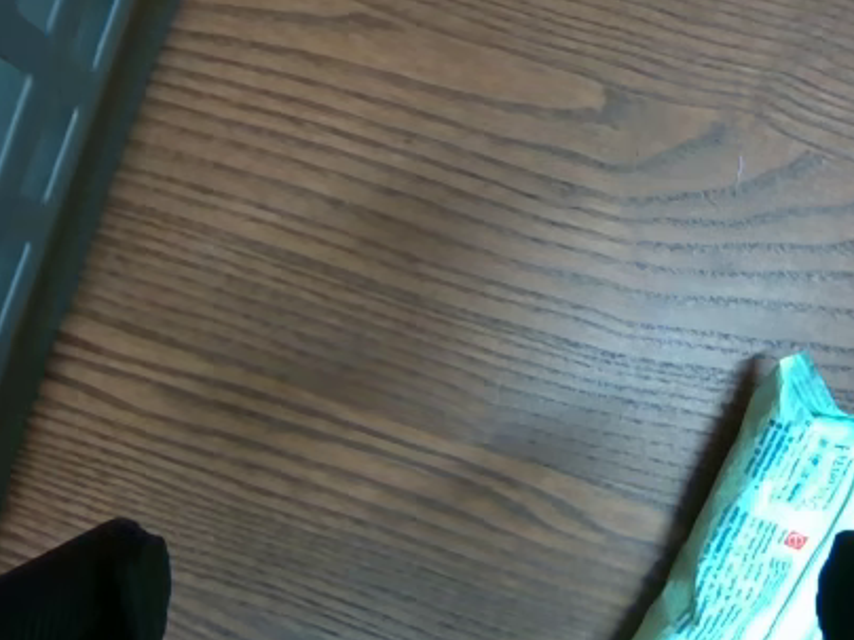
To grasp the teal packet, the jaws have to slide right.
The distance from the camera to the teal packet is 7 in.
